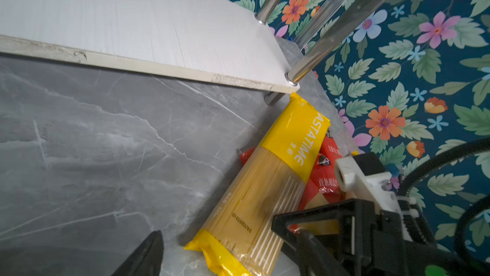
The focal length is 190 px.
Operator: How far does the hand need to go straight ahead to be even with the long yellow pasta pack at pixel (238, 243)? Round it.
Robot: about 0.07 m
